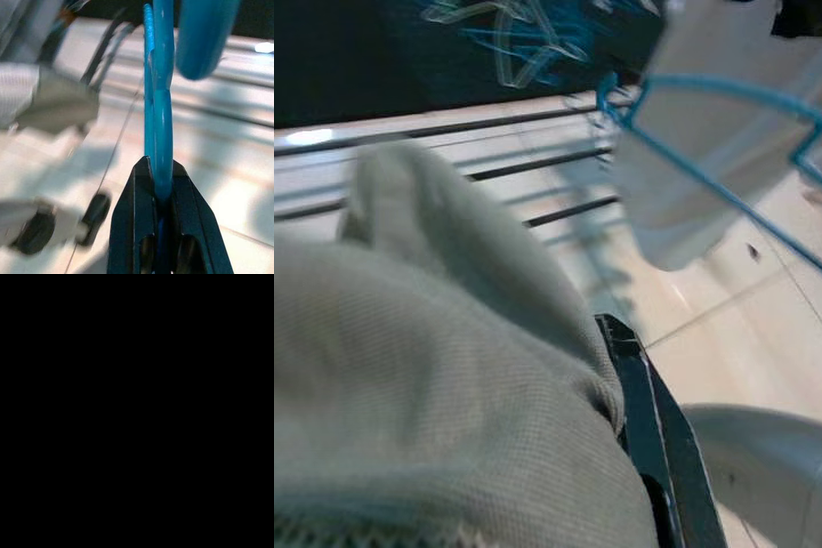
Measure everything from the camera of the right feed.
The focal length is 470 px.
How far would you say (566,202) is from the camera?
99.5 cm

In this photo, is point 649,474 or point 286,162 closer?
point 649,474

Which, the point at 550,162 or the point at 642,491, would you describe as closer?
the point at 642,491

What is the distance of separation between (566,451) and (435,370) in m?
0.022

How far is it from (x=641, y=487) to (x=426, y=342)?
1.46 inches

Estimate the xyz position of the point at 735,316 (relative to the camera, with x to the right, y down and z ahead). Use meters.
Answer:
(0.420, 0.096, 1.032)

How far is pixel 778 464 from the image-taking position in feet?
1.126

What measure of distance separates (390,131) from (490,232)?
88.3 cm

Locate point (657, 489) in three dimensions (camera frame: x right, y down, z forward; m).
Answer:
(0.015, 0.030, 0.065)

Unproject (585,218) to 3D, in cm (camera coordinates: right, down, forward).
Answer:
(8.0, -11.7, 99.4)

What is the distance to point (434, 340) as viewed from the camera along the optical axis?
0.070 m

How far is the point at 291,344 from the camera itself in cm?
7.8

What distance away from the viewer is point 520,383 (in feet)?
0.222

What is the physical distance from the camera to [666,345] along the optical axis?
3.051 feet

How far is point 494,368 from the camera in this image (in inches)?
2.70

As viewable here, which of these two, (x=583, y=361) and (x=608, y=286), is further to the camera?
(x=608, y=286)

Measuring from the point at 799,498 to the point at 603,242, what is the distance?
0.697 metres

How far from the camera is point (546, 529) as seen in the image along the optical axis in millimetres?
57

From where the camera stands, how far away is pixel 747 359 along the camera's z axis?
3.254 ft

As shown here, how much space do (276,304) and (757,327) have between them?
1102 millimetres
